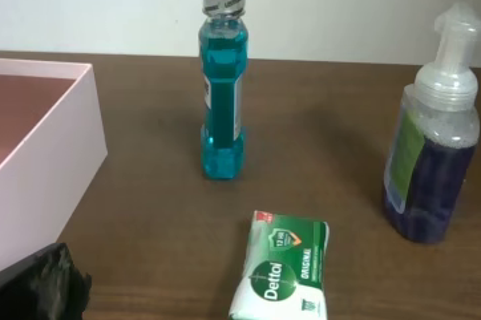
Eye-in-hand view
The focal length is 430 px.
Turned a quarter turn clockwise, would the green soap pack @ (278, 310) sit above the bottle @ (437, 132) in the picture? yes
If the green soap pack and the bottle @ (437, 132) were both pushed rightward across the camera's view, which of the bottle @ (437, 132) or the green soap pack would be in the lead? the bottle
